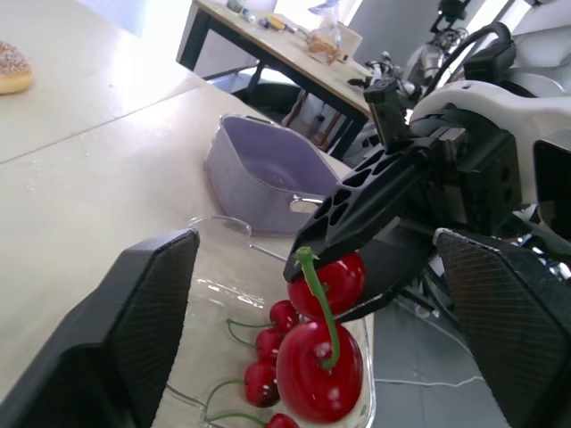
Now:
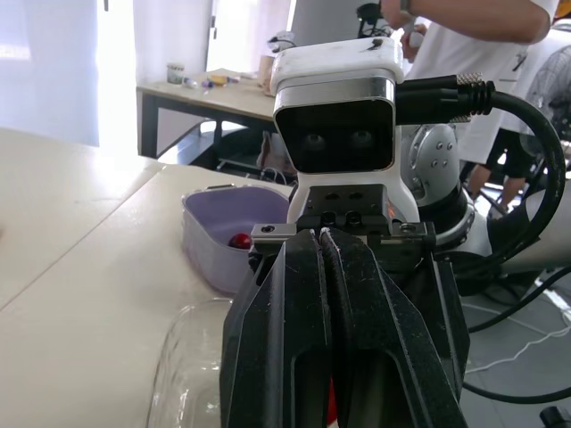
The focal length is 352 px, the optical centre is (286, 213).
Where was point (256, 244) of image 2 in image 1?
moved
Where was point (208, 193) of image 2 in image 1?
[246, 122]
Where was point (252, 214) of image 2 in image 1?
[282, 161]
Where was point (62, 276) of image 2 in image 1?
[80, 150]
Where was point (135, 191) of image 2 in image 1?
[169, 97]
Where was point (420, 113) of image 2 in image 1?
moved
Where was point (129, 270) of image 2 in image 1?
[147, 168]
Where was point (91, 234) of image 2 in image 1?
[117, 121]
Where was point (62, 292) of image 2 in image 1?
[77, 164]
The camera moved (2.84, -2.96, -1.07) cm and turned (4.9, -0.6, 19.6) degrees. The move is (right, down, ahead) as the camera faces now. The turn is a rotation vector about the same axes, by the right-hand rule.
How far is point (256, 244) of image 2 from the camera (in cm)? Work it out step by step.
In image 1: it moved, so can't triangulate
Depth by eye: about 13.9 cm
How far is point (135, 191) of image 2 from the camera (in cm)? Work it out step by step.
In image 1: (169, 97)
Lens distortion: small
With the camera's turn undone = (169, 97) rotated by (-4.9, 0.6, -19.6) degrees = (149, 173)
Disparity in y = 173 - 191 = -18 px
Pixels from centre = 173 - 213 = -40 px
Depth = (focal length * move down - pixels from centre * move ahead) / disparity = (352 * (-2.96) - (-40) * (-1.07)) / (-18) = (-1041.92 - 42.8) / (-18) = -1084.72 / (-18) = 60.3 cm
